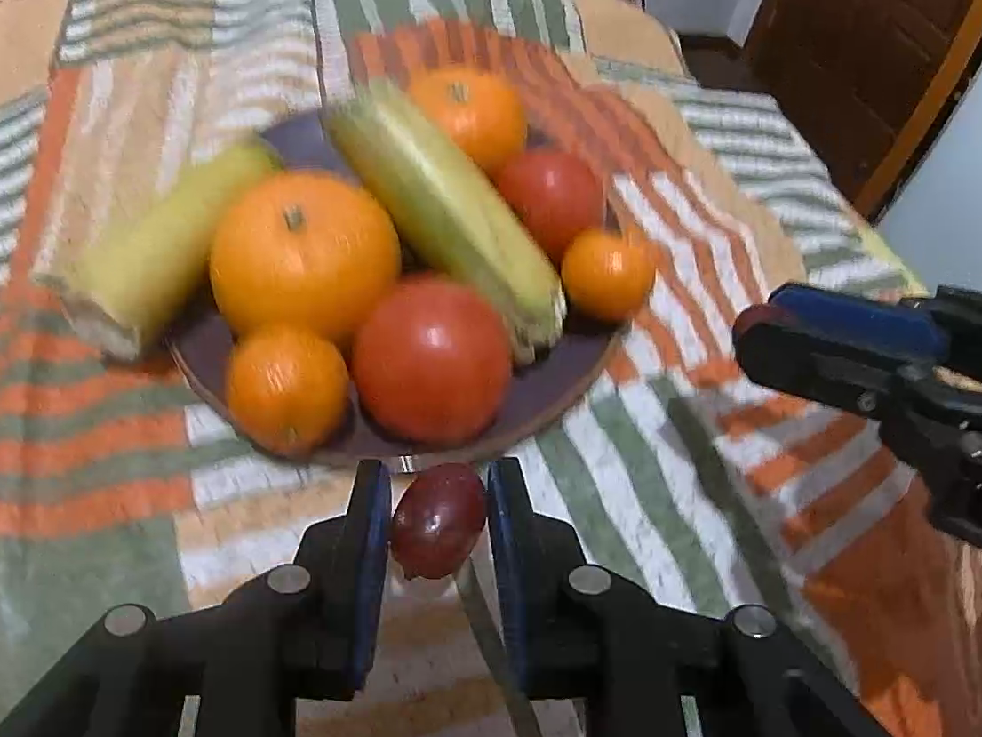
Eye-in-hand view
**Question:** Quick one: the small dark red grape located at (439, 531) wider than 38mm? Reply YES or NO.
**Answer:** NO.

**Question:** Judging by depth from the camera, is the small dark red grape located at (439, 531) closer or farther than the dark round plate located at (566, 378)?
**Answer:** Closer.

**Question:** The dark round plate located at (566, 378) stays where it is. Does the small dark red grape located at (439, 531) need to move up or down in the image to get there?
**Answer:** Up.

